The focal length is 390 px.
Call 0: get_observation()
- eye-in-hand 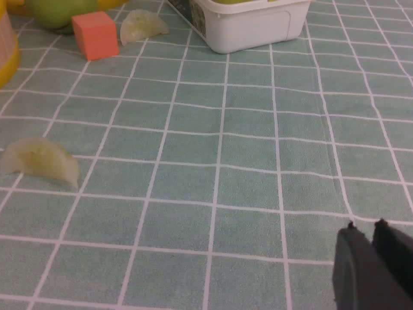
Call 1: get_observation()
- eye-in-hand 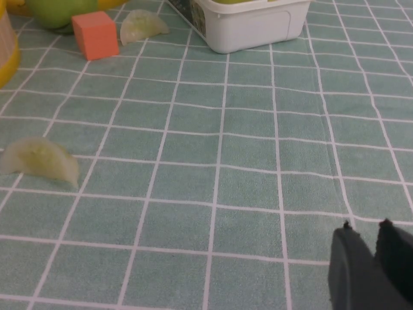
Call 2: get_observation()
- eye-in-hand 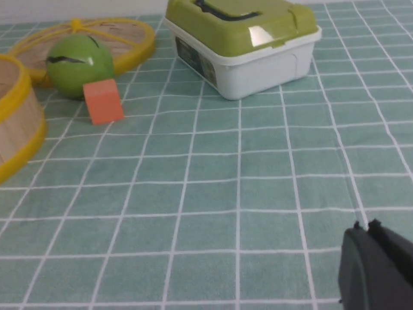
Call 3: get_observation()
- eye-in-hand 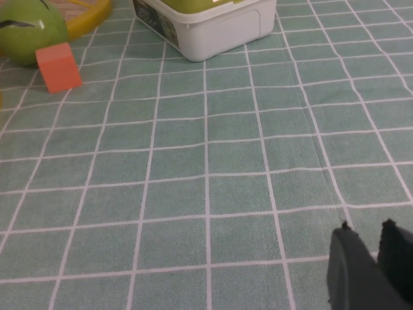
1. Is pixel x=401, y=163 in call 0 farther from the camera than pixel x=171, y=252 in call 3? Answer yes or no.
Yes.
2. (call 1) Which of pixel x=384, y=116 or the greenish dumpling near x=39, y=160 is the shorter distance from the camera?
The greenish dumpling near x=39, y=160.
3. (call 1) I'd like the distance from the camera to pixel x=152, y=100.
~15 inches.
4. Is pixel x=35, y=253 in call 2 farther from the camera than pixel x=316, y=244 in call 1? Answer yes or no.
Yes.
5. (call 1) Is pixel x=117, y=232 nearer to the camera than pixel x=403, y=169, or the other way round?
Pixel x=117, y=232.
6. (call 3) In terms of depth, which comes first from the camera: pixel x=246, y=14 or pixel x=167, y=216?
Pixel x=167, y=216.
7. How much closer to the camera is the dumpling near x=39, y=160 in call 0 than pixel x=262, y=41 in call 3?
7 inches.
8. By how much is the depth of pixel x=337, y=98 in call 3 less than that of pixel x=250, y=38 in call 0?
3 inches.
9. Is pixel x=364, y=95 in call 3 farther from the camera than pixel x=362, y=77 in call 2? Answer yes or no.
No.
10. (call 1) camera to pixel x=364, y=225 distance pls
~11 inches.
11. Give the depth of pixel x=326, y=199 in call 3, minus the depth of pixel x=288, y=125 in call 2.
-5 inches.
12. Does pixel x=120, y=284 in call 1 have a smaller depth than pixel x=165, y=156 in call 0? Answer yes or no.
Yes.
